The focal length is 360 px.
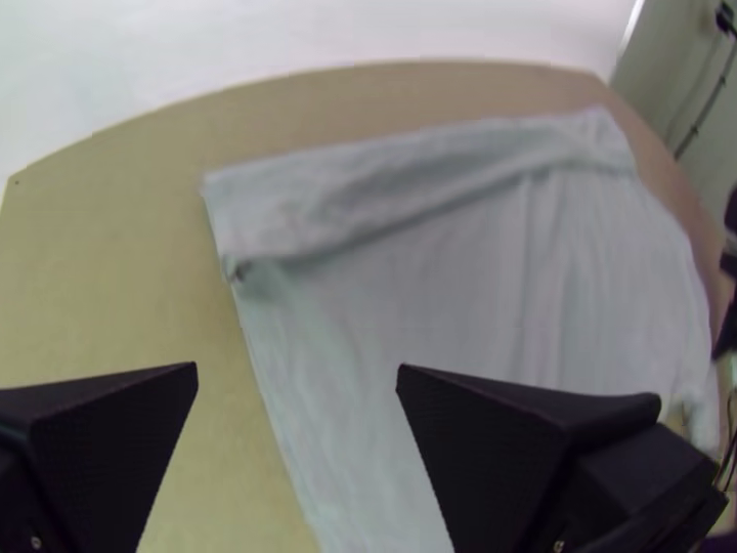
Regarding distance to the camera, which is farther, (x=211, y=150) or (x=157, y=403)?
(x=211, y=150)

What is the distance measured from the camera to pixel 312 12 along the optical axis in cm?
36.9

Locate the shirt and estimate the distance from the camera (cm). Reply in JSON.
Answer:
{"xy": [444, 287], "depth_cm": 28.4}

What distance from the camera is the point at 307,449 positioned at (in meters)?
0.212

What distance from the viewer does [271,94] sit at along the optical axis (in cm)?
38.2

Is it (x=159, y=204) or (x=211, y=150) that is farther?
(x=211, y=150)

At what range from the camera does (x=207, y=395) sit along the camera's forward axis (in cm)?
21.6

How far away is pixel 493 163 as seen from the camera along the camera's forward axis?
1.189ft

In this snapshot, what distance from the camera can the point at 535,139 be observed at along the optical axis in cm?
39.8

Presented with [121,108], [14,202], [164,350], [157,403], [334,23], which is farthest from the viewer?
[334,23]

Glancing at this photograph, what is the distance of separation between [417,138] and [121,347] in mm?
355

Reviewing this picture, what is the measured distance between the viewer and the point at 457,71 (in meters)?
0.479

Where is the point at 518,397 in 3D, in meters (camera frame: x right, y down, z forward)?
(0.031, 0.024, 0.064)

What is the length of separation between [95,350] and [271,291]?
0.502ft

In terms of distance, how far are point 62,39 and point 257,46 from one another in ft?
0.830

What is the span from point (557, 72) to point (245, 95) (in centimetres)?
63.7

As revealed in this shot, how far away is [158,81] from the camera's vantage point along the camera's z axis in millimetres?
340

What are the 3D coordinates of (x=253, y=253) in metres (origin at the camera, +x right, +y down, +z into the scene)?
(-0.092, -0.019, 0.274)
